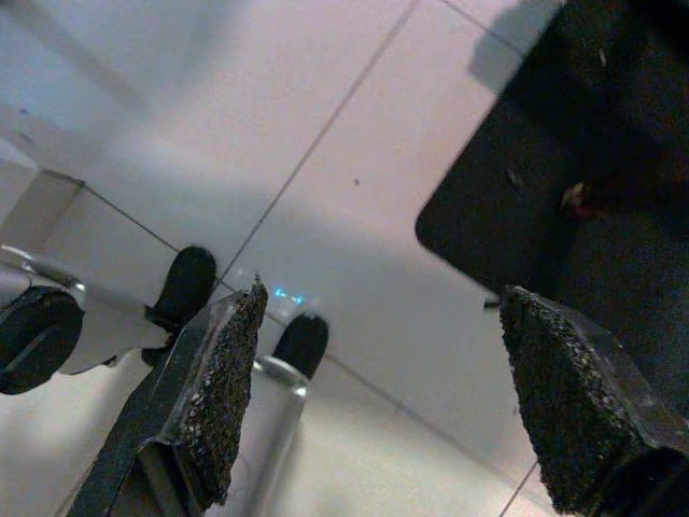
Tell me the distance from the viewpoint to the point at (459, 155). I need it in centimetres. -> Looks like 68.2 centimetres.
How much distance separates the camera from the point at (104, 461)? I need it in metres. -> Close to 0.065 metres.
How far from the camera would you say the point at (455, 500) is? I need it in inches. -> About 25.0 inches.
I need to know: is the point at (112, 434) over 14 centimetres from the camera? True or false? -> False.
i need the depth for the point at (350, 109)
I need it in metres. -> 0.689 metres.
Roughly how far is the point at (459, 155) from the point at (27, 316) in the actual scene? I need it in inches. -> It's about 23.1 inches.
